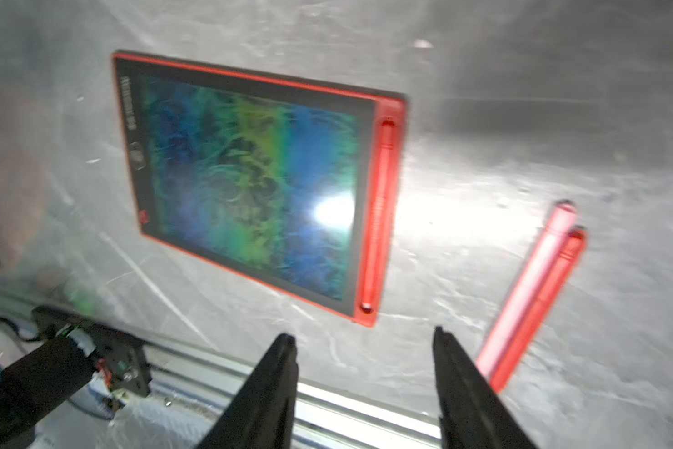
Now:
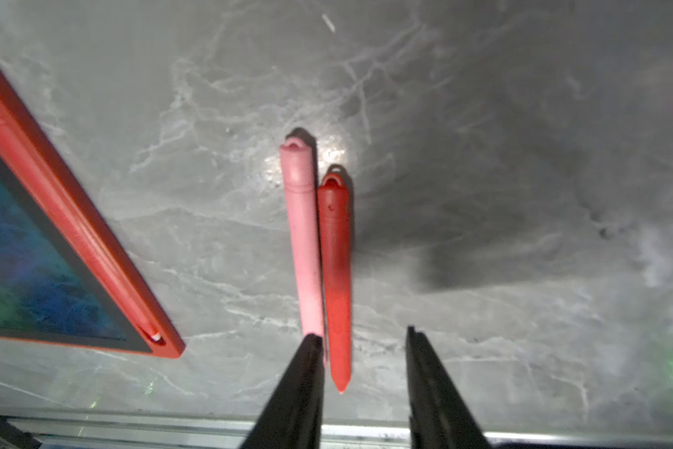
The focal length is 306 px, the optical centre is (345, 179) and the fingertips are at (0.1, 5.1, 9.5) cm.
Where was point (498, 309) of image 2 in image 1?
[655, 357]
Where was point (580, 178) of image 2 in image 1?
out of view
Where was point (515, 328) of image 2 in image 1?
[664, 378]
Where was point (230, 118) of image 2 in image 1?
[530, 183]
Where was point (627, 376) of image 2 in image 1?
out of view
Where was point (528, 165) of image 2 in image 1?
out of view
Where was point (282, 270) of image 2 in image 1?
[501, 282]
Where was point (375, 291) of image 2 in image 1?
[564, 318]
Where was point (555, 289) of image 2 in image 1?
out of view
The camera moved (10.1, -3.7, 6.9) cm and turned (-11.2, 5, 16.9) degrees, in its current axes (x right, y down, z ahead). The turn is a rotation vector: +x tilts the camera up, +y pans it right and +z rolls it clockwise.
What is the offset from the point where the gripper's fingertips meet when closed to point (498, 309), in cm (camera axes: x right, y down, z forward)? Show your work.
Same point in image 1: (655, 357)
Lens distortion: small
With the camera's turn undone = (655, 357) rotated by (11.2, -5, -16.9) degrees = (614, 197)
Parallax in x = 614 − 498 = 116 px
Pixels from centre = 614 − 345 = 269 px
Depth = (focal length × move right − pixels from centre × move ahead) ÷ parallax = (306 × 10.1 − 269 × 6.9) ÷ 116 = (3090.6 − 1856.1) ÷ 116 = 1234.5 ÷ 116 = 10.6 cm
Right of the camera ≈ 5.3 cm
Down from the camera ≈ 4.2 cm
From the fingertips = (right, down, depth) − fingertips = (5.3, 4.2, 10.6) − (0.1, 5.1, 9.5) = (5.2, -0.9, 1.1) cm
If I closed now, would that point be between the fingertips? no
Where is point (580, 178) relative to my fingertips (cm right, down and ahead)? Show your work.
Same point in image 1: out of view, so can't triangulate
Estimated depth ≈ 7.8 cm
Right of the camera = (x − centre x) × depth ÷ focal length = (580 − 345) × 7.8 ÷ 306 = 6.0 cm
Down from the camera = (y − centre y) × depth ÷ focal length = (178 − 179) × 7.8 ÷ 306 = 0.0 cm
From the fingertips = (right, down, depth) − fingertips = (6.0, 0.0, 7.8) − (0.1, 5.1, 9.5) = (5.9, -5.1, -1.7) cm
If I closed now, would that point be between the fingertips? no
